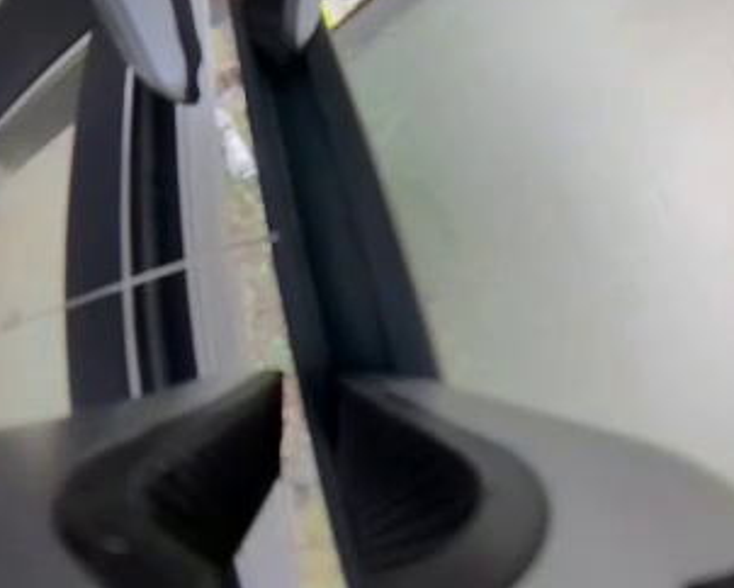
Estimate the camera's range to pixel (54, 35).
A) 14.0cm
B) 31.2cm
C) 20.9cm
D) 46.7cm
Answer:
B)
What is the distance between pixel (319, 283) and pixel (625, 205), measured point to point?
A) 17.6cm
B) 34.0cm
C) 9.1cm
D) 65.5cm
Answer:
B)
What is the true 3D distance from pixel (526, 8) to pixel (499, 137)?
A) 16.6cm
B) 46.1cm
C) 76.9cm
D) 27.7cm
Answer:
A)
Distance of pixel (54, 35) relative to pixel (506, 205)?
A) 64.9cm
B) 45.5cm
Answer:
A)
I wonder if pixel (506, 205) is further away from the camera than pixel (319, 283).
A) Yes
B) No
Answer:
A)
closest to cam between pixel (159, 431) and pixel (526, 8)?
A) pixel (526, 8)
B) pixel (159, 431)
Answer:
B)
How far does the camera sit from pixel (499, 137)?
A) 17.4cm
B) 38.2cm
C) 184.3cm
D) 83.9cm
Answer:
B)
